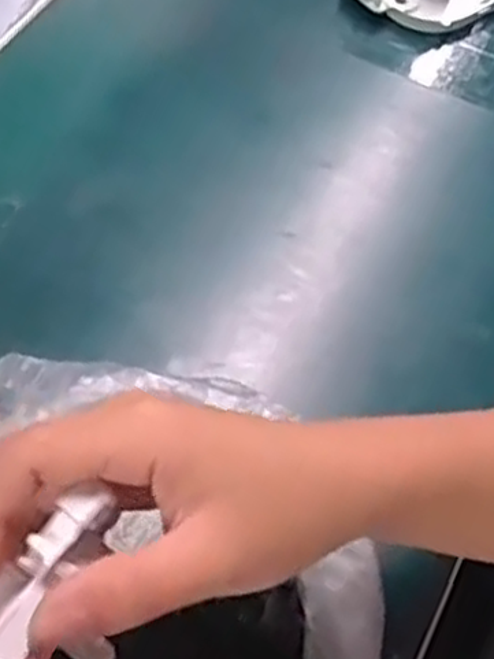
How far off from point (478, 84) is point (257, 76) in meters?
0.130

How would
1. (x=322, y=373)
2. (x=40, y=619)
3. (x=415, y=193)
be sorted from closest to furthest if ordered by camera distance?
1. (x=40, y=619)
2. (x=322, y=373)
3. (x=415, y=193)

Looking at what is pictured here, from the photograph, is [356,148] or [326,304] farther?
[356,148]

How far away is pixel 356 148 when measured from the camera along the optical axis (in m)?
0.507

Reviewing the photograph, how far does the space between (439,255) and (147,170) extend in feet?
0.534

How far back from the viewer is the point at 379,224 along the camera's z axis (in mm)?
481

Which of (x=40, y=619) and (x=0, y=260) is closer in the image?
(x=40, y=619)

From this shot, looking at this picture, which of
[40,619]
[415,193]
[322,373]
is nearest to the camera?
[40,619]

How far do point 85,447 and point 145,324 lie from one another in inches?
7.41

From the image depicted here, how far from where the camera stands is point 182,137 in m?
0.502

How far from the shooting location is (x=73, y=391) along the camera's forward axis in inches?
15.15

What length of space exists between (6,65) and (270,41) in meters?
0.158

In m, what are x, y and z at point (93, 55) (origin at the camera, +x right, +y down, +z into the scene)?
(-0.092, -0.165, 0.533)

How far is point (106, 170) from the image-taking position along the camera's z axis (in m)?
0.488

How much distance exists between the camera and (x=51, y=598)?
0.247 meters

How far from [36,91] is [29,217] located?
9.2cm

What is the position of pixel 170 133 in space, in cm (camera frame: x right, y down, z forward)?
(-4.3, -11.0, 50.2)

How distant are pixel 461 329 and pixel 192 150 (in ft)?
0.573

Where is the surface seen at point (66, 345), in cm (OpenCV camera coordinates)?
(-8.7, 0.8, 43.7)

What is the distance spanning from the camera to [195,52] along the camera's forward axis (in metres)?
0.540

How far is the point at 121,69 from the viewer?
1.733 ft

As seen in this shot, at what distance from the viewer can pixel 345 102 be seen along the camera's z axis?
525mm

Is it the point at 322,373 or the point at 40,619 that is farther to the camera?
the point at 322,373
